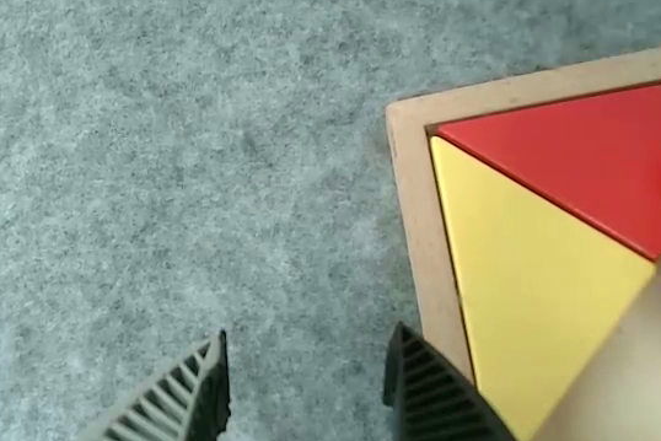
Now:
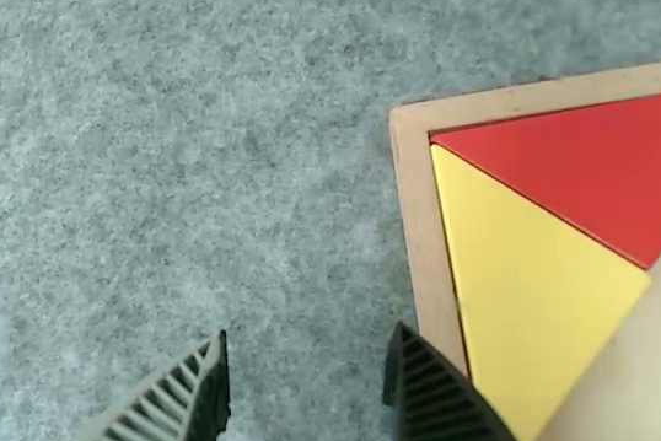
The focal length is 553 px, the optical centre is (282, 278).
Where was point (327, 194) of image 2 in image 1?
[326, 193]
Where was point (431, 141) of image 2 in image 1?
[432, 134]
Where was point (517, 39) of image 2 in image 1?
[513, 30]
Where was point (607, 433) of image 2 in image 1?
[615, 424]
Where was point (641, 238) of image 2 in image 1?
[647, 227]
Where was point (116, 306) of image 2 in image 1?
[118, 311]
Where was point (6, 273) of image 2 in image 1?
[10, 281]
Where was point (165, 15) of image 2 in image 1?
[159, 19]
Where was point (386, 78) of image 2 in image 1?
[382, 73]
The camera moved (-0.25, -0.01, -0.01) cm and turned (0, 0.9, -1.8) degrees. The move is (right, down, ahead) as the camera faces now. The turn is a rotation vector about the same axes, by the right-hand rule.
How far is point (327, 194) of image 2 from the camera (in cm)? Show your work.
In image 1: (326, 193)
Lens distortion: small
Corrected for the turn = (326, 193) rotated by (0, -0.9, 1.8) degrees = (320, 194)
Disparity in x = 320 - 327 = -7 px, too small to triangulate
Depth by eye: about 17.5 cm
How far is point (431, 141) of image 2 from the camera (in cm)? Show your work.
In image 1: (432, 134)
Lens distortion: small
Corrected for the turn = (432, 134) rotated by (0, -0.9, 1.8) degrees = (427, 139)
Disparity in x = 427 - 431 = -4 px, too small to triangulate
Depth by eye: about 16.4 cm
